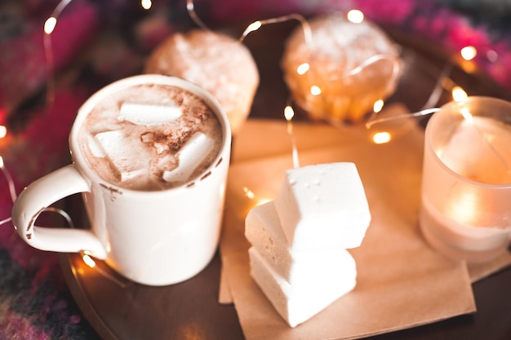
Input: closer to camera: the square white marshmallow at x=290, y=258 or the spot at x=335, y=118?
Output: square white marshmallow at x=290, y=258
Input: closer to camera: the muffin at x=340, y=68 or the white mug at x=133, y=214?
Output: white mug
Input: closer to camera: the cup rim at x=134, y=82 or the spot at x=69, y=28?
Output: cup rim at x=134, y=82
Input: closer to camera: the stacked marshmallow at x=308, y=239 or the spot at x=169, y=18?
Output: stacked marshmallow at x=308, y=239
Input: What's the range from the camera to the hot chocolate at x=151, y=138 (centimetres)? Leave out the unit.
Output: 45
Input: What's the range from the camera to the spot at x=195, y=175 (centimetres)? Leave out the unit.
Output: 44
